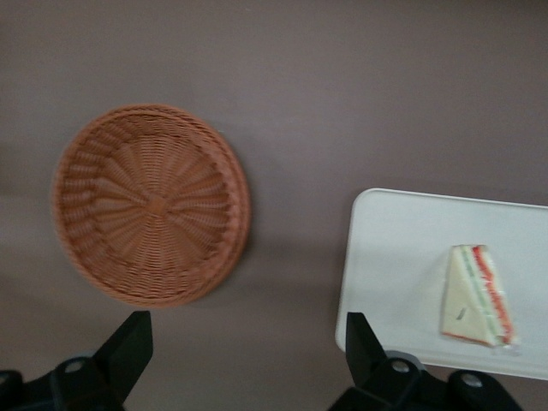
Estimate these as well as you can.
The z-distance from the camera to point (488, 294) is fifty centimetres.
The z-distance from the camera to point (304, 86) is forty-nine centimetres.
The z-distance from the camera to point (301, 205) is fifty-one centimetres.
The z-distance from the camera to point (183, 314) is fifty-four centimetres.
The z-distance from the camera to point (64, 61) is fifty-one centimetres.
